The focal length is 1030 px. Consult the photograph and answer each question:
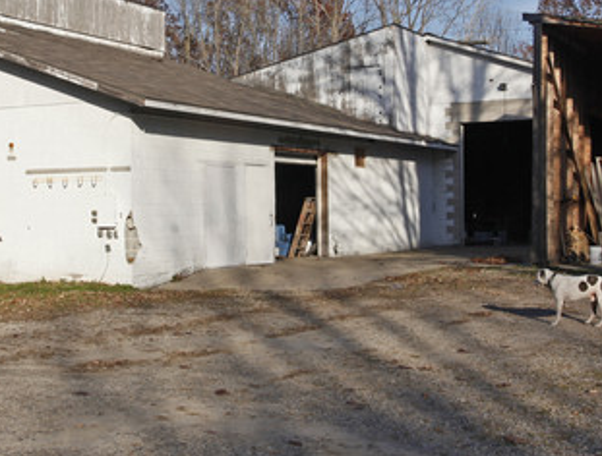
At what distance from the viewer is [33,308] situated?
14923 mm

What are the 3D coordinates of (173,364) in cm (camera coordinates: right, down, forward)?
(-127, 134, 1035)

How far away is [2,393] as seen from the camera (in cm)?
883

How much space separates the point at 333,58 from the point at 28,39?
10.3 meters

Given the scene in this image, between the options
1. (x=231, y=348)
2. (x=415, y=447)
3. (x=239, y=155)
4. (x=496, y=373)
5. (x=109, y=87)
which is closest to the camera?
(x=415, y=447)

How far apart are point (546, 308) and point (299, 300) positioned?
12.1 feet

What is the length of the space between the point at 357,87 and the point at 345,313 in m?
15.0

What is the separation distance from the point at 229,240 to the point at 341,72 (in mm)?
10260

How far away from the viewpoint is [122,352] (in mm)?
11128

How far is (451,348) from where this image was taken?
1108 cm

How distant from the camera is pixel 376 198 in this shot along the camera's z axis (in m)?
25.5

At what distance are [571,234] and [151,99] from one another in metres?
10.1

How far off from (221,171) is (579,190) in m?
8.40

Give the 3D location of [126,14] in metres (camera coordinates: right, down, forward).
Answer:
(-5.04, -6.19, 29.32)

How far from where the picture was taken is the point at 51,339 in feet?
39.8

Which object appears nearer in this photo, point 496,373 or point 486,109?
point 496,373

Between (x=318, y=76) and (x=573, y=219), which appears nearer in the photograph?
(x=573, y=219)

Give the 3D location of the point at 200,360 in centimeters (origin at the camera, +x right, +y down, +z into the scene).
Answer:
(-102, 133, 1058)

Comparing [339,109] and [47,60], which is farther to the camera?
[339,109]

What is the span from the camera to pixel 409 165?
27451mm

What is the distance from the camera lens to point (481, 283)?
17.7 metres

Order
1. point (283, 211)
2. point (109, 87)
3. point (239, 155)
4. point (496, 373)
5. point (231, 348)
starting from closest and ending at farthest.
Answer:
point (496, 373)
point (231, 348)
point (109, 87)
point (239, 155)
point (283, 211)

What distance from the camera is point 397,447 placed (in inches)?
276
